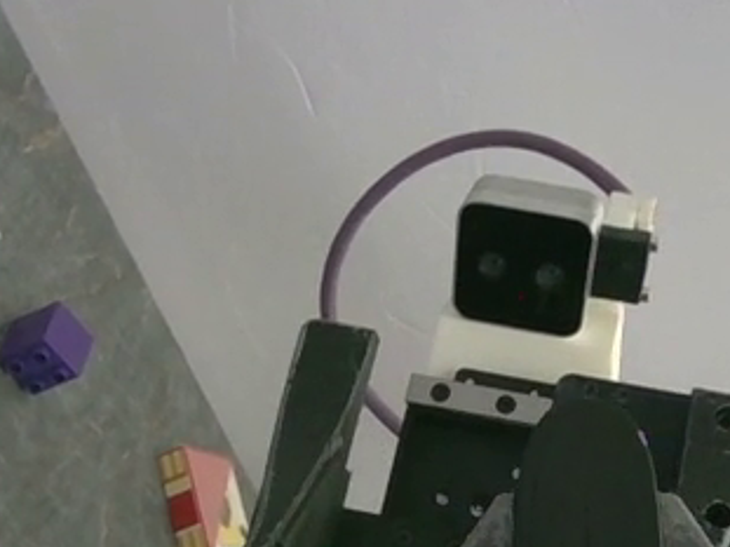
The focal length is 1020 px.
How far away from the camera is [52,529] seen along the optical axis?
0.604m

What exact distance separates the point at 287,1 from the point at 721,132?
1.120 ft

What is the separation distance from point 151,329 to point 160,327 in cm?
1.3

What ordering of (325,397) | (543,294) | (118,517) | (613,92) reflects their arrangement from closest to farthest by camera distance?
(325,397) → (543,294) → (118,517) → (613,92)

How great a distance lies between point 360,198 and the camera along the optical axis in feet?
2.682

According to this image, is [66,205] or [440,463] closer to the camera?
[440,463]

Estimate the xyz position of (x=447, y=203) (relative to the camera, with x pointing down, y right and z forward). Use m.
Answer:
(-0.055, 0.067, 0.815)

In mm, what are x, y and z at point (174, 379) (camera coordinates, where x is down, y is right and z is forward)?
(81, -137, 807)

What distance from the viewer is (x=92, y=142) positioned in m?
0.852

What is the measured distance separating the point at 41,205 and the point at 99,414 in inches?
5.92

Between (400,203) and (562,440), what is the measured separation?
727mm

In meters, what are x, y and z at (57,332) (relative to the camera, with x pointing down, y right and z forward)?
(0.036, -0.170, 0.634)

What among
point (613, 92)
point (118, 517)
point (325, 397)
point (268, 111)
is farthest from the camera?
point (268, 111)

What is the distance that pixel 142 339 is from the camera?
2.590 ft

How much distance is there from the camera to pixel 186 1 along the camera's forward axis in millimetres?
828

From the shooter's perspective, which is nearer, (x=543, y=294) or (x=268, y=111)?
(x=543, y=294)

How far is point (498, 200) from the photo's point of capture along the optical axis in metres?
0.307

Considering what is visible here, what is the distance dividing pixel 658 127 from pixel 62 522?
1.620 ft

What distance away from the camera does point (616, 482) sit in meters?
0.096

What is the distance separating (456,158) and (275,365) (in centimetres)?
22.6

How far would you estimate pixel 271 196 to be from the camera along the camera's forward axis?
84.1 cm

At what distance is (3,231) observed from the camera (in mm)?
693

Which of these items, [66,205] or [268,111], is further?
[268,111]
